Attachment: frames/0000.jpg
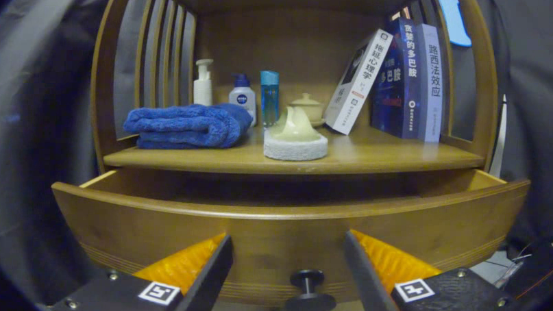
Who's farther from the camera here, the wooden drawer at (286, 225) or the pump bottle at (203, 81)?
the pump bottle

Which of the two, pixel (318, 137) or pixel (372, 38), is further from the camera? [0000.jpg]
pixel (372, 38)

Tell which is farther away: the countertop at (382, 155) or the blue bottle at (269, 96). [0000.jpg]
the blue bottle

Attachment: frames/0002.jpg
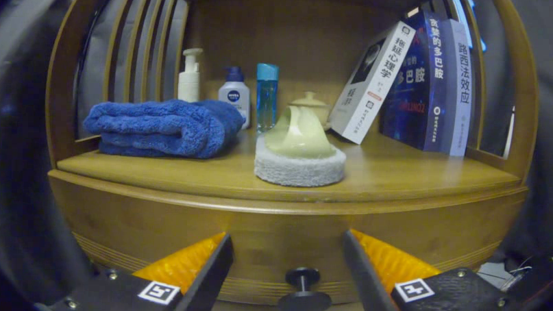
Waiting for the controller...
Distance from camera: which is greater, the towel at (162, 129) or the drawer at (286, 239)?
the towel

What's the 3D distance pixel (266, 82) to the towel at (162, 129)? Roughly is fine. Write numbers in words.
two hundred thirty-six millimetres

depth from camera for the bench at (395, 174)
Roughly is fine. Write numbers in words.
one hundred eighty-five millimetres

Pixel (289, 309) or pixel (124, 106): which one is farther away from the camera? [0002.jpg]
pixel (124, 106)

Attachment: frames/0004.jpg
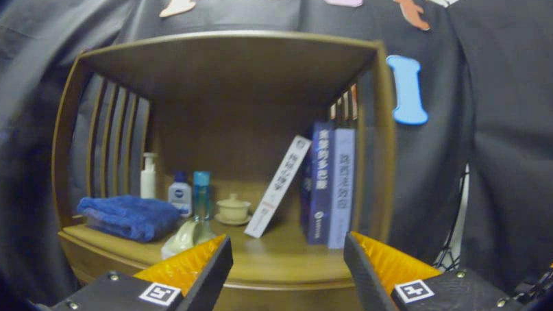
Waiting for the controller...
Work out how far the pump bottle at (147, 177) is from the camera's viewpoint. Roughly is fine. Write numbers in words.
five hundred seventeen millimetres

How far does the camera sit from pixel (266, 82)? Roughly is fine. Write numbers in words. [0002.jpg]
three hundred seventy-seven millimetres

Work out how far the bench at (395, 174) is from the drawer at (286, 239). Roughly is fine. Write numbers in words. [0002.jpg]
one hundred twenty millimetres

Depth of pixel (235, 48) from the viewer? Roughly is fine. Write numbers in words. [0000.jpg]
five hundred twenty millimetres

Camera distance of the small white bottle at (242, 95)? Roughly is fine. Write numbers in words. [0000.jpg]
four hundred seventy-nine millimetres

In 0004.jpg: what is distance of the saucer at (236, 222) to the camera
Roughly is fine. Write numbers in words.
four hundred eighty-five millimetres

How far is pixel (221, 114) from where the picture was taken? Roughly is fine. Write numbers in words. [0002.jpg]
two hundred thirty-six millimetres

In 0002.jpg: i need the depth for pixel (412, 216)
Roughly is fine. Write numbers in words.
one hundred thirty-eight millimetres

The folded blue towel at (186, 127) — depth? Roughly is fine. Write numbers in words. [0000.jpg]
two hundred seventy-three millimetres

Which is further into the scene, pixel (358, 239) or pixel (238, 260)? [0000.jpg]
pixel (238, 260)

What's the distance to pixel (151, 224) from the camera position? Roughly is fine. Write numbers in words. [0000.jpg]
one hundred fifty-one millimetres

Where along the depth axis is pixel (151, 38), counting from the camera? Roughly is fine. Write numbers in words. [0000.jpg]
three hundred thirty millimetres

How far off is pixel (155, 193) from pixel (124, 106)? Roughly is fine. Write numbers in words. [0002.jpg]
one hundred thirty-nine millimetres

